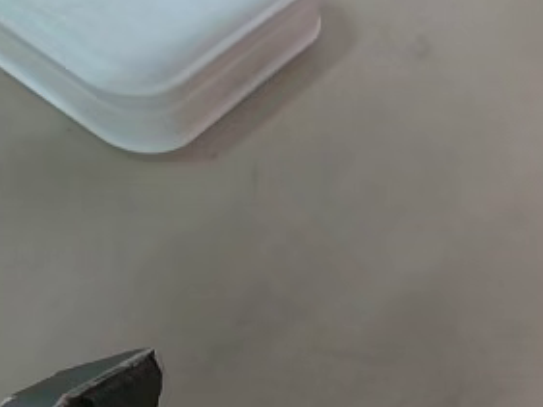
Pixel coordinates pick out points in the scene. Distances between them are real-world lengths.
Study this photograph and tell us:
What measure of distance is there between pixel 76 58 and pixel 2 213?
0.135 ft

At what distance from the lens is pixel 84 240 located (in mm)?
188

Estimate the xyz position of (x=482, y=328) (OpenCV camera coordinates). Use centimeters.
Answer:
(4.9, 2.9, 17.3)

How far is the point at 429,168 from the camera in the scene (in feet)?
0.674

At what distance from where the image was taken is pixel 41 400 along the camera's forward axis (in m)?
0.077

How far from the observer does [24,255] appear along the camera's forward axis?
0.605 feet

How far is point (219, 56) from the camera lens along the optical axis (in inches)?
7.81

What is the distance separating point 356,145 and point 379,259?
0.126 feet

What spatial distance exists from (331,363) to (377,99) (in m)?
0.088

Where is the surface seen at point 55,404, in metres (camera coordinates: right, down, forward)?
(-0.021, 0.020, 0.076)

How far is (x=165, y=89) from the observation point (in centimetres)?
18.9

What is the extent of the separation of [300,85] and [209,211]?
0.053 meters

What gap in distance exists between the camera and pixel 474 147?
21.1cm

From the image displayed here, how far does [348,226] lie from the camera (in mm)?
192

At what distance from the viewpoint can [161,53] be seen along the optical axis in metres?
0.194

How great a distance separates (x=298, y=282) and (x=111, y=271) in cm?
4.4

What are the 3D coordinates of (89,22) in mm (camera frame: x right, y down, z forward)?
(-45, -45, 203)

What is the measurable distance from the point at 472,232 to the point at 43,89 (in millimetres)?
118
